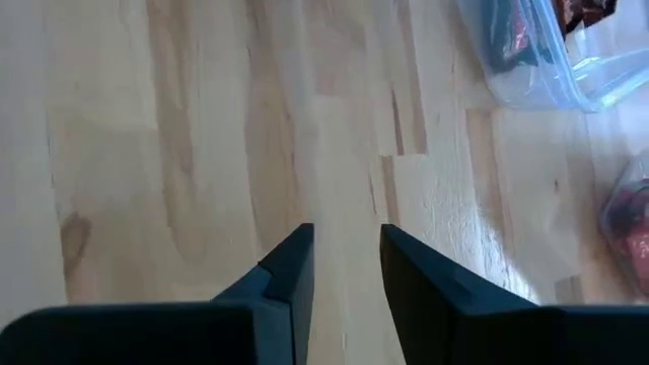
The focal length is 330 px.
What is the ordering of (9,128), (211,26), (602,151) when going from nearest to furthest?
(9,128), (211,26), (602,151)

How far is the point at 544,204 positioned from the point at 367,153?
191 millimetres

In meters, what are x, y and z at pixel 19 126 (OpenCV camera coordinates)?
(-0.133, -0.025, 0.142)

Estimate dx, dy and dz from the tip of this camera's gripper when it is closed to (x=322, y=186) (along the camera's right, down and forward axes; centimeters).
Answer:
(-1.2, -1.7, 9.3)

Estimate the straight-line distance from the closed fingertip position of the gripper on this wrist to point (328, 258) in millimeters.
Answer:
96

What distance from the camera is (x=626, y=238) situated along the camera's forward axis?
319 mm

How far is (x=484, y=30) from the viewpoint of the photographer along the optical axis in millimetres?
268

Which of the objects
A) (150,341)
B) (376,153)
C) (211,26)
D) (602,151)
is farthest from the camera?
(602,151)

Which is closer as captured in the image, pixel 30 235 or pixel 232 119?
pixel 30 235

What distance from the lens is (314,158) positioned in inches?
7.91

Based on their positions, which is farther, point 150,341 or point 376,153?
point 376,153

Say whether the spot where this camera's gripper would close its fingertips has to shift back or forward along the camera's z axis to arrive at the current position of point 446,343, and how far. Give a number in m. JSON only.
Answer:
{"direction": "back", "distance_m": 0.047}

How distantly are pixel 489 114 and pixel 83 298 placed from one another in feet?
0.975

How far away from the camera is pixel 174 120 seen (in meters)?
0.169

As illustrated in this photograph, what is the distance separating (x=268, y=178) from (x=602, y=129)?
373 millimetres

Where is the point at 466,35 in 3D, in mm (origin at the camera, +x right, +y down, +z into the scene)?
(116, -121, 268)

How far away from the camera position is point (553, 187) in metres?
0.303

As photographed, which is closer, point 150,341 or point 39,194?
point 150,341

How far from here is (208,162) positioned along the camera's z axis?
0.572ft

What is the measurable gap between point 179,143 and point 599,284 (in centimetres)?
40.2

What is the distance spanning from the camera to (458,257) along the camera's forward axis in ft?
0.808

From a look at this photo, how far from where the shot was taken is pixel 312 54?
0.673 ft

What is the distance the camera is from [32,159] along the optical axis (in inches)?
5.62

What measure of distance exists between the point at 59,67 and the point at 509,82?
296mm

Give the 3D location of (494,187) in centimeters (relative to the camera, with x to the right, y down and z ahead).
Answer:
(13.9, 0.3, 26.8)

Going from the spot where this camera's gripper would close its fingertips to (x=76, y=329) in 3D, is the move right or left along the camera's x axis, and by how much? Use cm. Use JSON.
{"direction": "left", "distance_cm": 3.7}

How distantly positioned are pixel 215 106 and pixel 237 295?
13.9 cm
